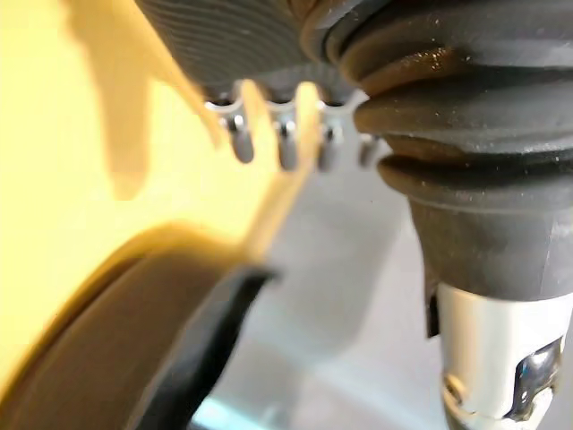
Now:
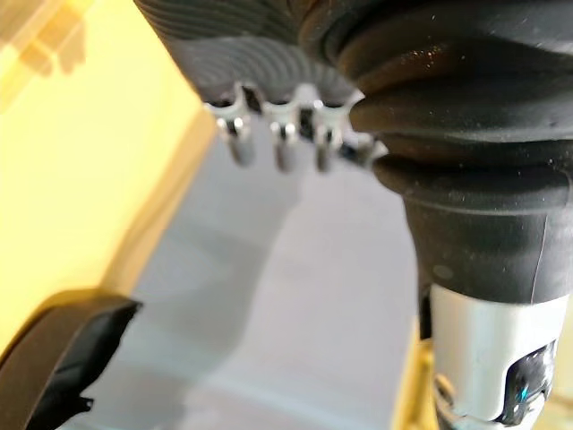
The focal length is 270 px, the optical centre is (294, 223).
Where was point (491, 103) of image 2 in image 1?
on the gripper
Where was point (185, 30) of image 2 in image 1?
on the gripper
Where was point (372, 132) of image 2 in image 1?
on the gripper
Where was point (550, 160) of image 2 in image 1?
on the gripper
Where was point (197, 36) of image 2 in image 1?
on the gripper
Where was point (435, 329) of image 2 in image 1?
on the gripper
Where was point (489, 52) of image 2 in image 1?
on the gripper
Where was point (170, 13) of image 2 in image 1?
on the gripper
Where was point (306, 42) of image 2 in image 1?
on the gripper
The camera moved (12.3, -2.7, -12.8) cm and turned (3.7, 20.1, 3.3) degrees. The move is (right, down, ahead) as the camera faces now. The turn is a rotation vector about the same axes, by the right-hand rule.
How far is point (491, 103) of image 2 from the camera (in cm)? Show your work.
In image 1: it moves with the camera, so can't triangulate
Estimated depth ≈ 4.3 cm
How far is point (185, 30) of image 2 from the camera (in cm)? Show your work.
In image 1: it moves with the camera, so can't triangulate
Estimated depth ≈ 7.5 cm
